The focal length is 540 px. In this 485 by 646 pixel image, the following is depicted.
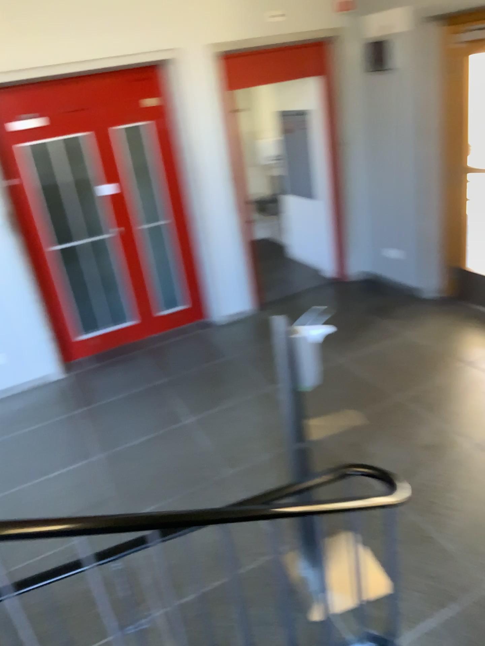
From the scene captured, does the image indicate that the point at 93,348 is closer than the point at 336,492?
No

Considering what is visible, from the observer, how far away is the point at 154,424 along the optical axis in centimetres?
391

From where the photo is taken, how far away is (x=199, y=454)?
3.52m

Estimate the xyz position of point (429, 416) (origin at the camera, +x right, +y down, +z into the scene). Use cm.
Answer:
(122, 65, 352)

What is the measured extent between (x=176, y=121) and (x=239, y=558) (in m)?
3.56

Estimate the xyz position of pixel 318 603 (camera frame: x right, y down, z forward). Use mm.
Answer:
(335, 1253, 2365)

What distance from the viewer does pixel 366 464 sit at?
3.06m

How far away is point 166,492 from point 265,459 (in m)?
0.63

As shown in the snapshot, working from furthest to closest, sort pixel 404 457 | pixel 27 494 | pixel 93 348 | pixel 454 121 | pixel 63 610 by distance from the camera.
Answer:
pixel 93 348
pixel 454 121
pixel 27 494
pixel 404 457
pixel 63 610

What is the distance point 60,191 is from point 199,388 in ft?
6.74

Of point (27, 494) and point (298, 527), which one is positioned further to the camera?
point (27, 494)

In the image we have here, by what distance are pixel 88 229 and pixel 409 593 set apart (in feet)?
12.3

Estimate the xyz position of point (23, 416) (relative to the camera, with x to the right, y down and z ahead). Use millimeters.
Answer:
(-1715, 788, 4254)

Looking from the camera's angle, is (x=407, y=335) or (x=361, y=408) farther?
(x=407, y=335)

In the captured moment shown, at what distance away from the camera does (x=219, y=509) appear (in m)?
1.54

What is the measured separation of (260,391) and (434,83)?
9.51 feet

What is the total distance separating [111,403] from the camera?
425cm

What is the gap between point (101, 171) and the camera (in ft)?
15.5

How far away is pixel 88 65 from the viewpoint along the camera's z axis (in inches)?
164

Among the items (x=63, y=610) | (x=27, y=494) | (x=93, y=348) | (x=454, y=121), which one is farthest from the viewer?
(x=93, y=348)

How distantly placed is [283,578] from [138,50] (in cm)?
392

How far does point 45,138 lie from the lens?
4430 millimetres

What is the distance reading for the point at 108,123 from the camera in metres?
4.61
